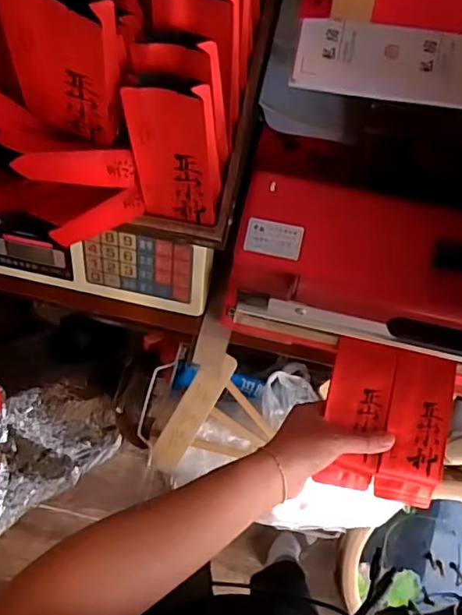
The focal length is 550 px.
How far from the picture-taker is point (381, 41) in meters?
0.44

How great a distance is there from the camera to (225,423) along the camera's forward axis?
707 mm

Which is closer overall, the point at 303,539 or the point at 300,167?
the point at 300,167

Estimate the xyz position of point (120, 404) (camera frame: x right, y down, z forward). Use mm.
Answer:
(-212, 188, 1040)

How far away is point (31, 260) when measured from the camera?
56.2cm

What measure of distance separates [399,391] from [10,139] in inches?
14.56

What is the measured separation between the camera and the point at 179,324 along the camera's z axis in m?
0.58

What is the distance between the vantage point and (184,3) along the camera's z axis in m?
0.36

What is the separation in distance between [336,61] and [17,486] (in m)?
0.80

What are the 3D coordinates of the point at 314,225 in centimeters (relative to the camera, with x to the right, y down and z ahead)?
(7.5, -7.3, 49.6)

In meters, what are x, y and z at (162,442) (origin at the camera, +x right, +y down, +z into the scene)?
(-0.087, 0.172, 0.684)

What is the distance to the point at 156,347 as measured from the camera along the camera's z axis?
3.384 ft

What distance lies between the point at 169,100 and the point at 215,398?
413 mm

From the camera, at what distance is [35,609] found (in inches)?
12.77

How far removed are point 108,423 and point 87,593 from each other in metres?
0.78

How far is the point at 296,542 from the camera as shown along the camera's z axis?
1140mm

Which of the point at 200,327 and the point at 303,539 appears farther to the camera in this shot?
the point at 303,539

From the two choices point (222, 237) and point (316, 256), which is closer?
point (222, 237)

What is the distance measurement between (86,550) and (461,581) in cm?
89.1

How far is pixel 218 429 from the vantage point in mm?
704

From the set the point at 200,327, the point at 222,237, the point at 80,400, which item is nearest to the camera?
the point at 222,237

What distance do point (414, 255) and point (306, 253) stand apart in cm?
9.4

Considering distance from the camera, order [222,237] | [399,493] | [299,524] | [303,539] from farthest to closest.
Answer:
[303,539] → [299,524] → [399,493] → [222,237]
